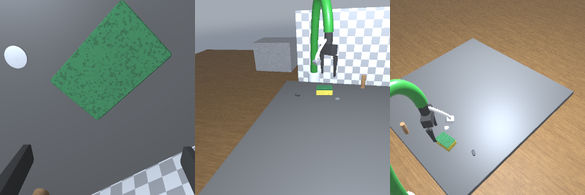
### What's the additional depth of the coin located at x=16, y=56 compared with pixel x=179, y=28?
~2.9 cm

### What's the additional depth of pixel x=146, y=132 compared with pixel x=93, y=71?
~7.1 cm

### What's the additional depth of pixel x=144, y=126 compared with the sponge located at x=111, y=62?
~7.3 cm

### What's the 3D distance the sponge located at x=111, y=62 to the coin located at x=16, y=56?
~11.3 cm

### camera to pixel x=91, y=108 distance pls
~17.9 cm

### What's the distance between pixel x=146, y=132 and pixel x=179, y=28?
~12.9 cm

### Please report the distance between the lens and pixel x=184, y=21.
~17.1 cm

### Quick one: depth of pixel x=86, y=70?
~16.2 cm

